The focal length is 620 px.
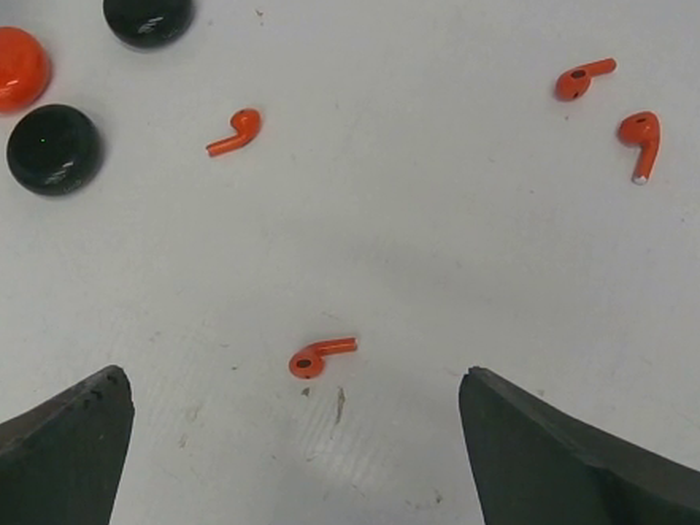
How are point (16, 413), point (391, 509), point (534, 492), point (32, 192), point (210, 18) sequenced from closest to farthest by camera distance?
point (534, 492) → point (391, 509) → point (16, 413) → point (32, 192) → point (210, 18)

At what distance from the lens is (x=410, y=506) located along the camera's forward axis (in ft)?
0.833

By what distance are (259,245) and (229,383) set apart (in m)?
0.068

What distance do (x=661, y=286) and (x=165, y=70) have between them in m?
0.268

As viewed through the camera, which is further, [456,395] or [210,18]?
[210,18]

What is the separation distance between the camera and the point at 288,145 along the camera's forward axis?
31.5cm

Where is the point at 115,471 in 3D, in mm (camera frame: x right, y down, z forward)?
(-52, 47, 131)

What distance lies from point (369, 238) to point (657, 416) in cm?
14.4

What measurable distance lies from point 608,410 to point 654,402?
19 millimetres

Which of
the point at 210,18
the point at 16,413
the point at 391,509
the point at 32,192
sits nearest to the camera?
the point at 391,509

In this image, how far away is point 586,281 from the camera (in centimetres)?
28.0

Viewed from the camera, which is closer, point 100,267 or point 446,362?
point 446,362

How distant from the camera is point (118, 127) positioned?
1.074 feet

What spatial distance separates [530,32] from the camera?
0.324m

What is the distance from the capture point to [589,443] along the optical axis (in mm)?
98

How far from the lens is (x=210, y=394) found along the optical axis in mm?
276

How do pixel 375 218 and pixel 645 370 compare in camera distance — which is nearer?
pixel 645 370

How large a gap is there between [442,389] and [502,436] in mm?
149

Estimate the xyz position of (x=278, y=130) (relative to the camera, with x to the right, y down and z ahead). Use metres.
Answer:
(-0.037, -0.067, 0.318)

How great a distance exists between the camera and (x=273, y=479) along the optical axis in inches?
10.29

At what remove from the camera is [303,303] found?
0.287 meters

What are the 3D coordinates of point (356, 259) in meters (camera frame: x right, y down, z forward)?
(0.003, -0.001, 0.292)

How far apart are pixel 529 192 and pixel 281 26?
0.520 ft
